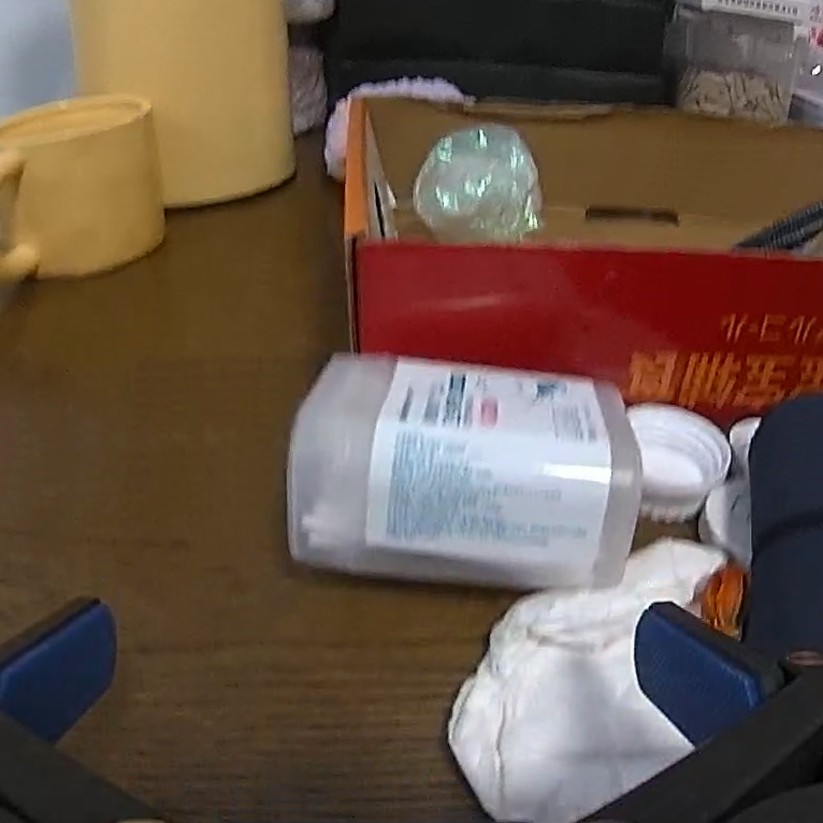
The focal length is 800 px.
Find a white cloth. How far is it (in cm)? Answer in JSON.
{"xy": [579, 697], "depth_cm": 16.0}
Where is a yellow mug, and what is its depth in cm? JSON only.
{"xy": [65, 203], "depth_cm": 36.1}
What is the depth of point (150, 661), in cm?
18.8
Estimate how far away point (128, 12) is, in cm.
39.6
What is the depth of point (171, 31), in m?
0.404
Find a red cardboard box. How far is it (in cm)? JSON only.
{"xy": [719, 331], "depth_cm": 23.7}
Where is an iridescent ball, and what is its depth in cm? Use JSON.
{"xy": [472, 179], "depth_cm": 35.5}
